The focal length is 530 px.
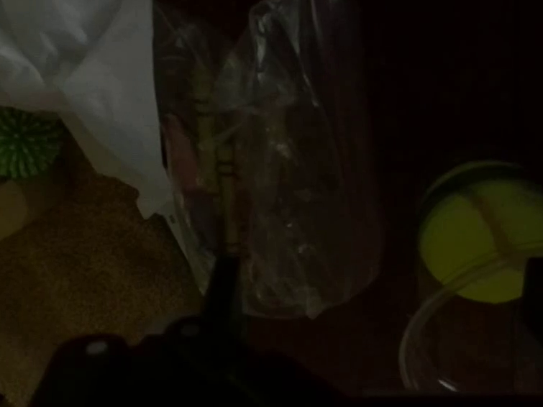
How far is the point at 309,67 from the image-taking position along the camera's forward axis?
214mm

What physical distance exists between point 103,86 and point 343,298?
0.521 feet

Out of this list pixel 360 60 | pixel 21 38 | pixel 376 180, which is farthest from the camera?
pixel 376 180

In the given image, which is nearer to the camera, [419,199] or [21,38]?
[21,38]

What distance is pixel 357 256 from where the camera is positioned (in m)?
0.270

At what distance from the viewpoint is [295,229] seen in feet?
0.812

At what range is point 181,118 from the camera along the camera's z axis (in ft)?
0.715

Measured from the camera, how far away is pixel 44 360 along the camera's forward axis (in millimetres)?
356

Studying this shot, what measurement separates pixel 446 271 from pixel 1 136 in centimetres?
19.7

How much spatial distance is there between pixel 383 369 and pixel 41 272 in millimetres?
221

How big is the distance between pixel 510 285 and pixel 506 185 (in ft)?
0.135

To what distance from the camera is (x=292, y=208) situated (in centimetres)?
24.0

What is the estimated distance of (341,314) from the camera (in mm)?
317

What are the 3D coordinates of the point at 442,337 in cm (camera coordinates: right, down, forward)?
(10.5, 8.2, 31.9)

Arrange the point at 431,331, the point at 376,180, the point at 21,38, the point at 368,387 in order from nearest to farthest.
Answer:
the point at 21,38
the point at 376,180
the point at 431,331
the point at 368,387

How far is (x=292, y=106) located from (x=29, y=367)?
26.4cm

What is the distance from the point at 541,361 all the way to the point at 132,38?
0.300m

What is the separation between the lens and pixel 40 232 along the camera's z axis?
295mm

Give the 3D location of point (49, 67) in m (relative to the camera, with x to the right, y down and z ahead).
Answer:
(-0.082, -0.050, 0.197)

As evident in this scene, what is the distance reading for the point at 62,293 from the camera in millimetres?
322

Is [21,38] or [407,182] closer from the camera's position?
[21,38]

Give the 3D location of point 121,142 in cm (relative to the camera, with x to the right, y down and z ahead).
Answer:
(-5.9, -2.4, 21.1)

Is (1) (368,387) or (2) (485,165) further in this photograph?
(1) (368,387)
